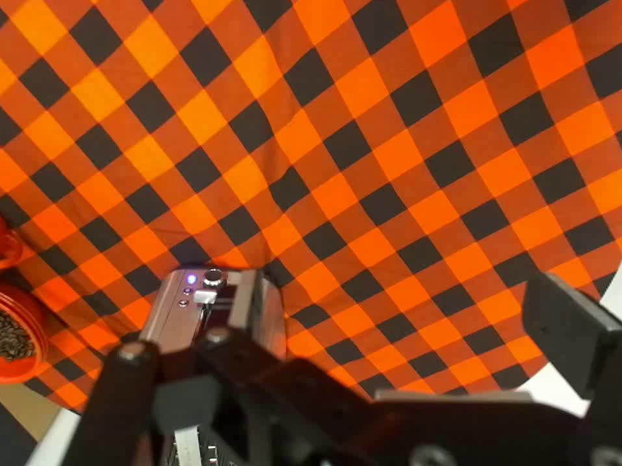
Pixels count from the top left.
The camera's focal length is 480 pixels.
Give me the depth of the round knob at pixel (214, 277). Answer in cm.
About 53.5 cm
Range to the toaster at pixel (168, 317) (cm)?
About 50.4 cm
If I'm looking through this camera, how far away is the spot at (574, 141) (cm)?
About 47.2 cm
Along the viewing direction, how far away is the spot at (132, 98) (cm)?
About 47.8 cm
How far apart, point to point, are the round knob at pixel (214, 277) and the toaster at pixel (168, 317) (cm)?
About 6.5 cm
Tell me the distance between the camera and the spot at (511, 299). Answer in cm.
About 58.4 cm
How far is the spot at (289, 430) to the spot at (574, 141) (cm)?
About 48.0 cm
